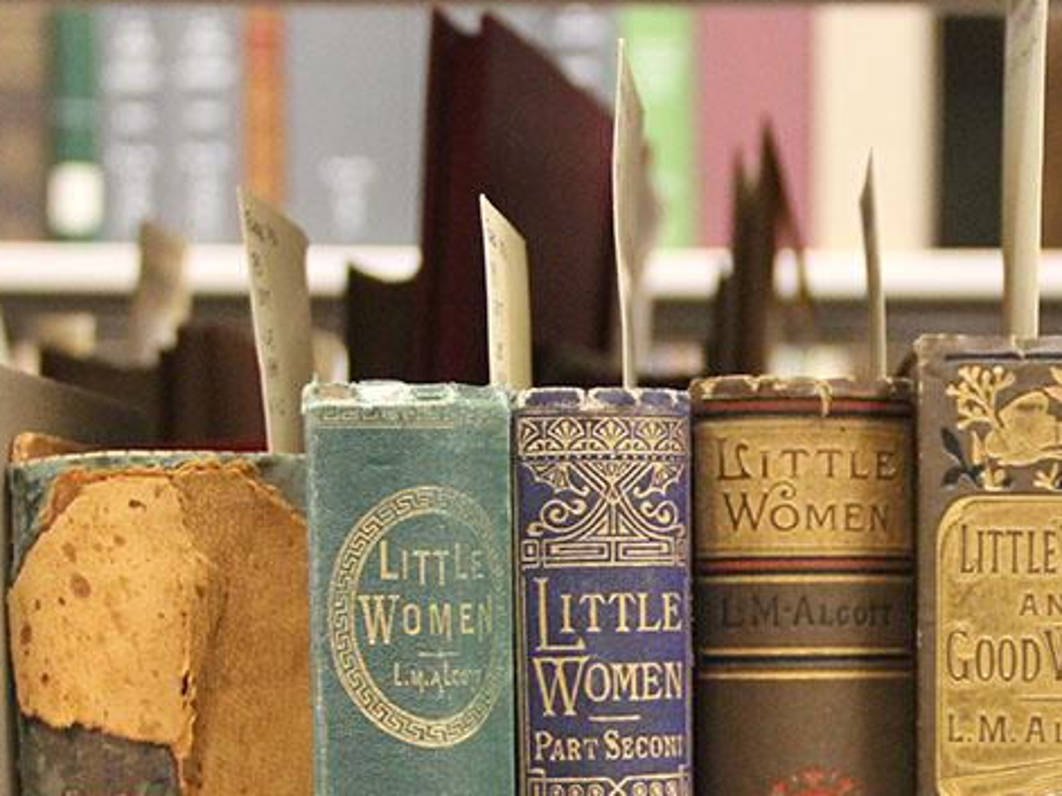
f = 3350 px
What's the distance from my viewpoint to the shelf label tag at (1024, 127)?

57.5 centimeters

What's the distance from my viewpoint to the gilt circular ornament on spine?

53.9 centimeters

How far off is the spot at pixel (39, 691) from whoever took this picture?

56.0 centimeters

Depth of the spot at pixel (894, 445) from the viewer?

56.7 centimeters

